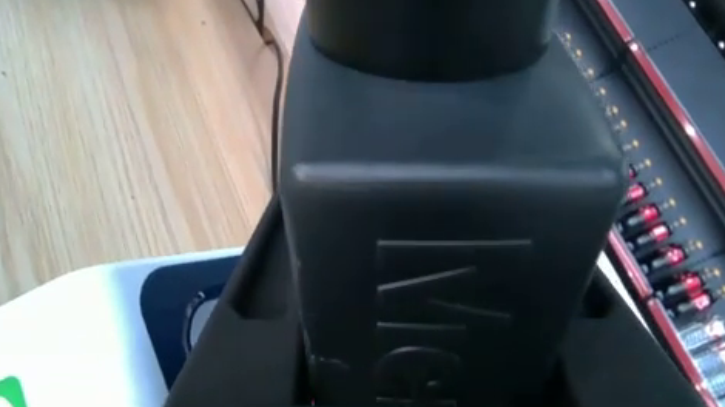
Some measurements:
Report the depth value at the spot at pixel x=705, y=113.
67.2 in
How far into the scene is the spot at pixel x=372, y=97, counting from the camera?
2.4 in
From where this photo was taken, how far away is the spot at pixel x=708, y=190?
65.8 in
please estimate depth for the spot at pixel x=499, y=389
3.0 in
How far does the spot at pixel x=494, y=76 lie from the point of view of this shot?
2.5 in
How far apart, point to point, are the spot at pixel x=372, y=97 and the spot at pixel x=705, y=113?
80.8 in
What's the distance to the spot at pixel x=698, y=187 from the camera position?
66.3 in
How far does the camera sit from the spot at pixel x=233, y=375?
2.9 in
